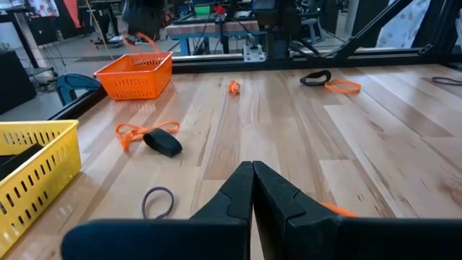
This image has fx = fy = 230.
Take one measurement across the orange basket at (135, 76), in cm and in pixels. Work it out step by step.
Physical span: about 14.6 cm
Opposite edges: (97, 78), (171, 74)
Apparent span = sqrt((171 - 97)^2 + (78 - 74)^2) = 74 px
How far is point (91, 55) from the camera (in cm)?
436.8
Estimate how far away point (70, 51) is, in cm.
463.6
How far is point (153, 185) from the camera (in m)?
0.242
